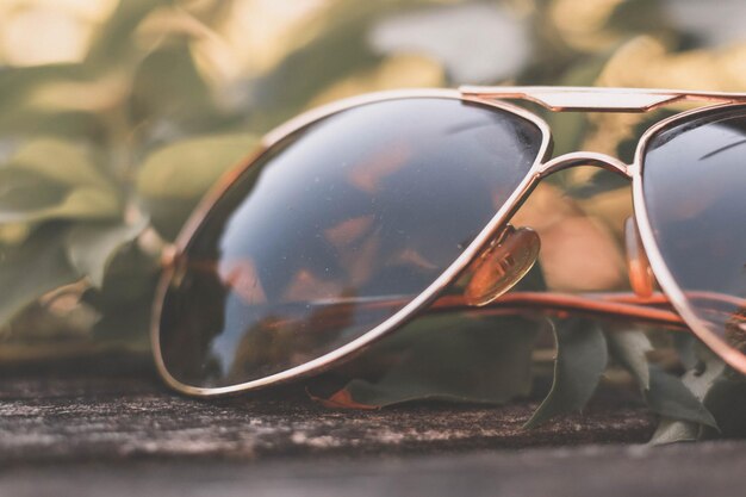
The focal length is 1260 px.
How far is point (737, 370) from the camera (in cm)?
16.6
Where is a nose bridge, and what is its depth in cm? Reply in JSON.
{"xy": [585, 161], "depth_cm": 18.3}
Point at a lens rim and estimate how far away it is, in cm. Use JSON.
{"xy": [404, 310], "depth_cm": 17.7}
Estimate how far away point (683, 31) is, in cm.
23.8
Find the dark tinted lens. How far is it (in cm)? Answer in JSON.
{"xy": [339, 234], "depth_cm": 18.2}
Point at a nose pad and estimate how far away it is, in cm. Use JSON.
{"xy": [501, 265], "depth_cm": 18.2}
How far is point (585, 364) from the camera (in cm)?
17.4
